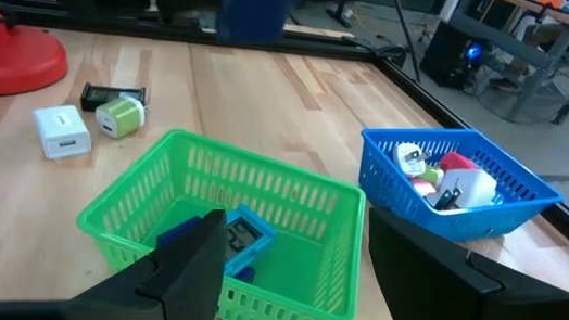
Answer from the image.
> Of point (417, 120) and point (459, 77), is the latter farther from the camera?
Yes.
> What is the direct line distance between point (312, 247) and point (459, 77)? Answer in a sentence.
As the crow flies, point (312, 247) to point (459, 77) is 137.8 inches.
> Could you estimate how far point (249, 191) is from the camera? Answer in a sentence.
The camera sees point (249, 191) at a depth of 10.9 inches.
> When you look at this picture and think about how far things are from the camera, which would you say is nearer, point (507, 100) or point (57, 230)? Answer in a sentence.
In the comparison between point (507, 100) and point (57, 230), the closer to the camera is point (57, 230).
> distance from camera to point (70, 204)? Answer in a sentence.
The z-distance from the camera to point (70, 204) is 10.3 inches.
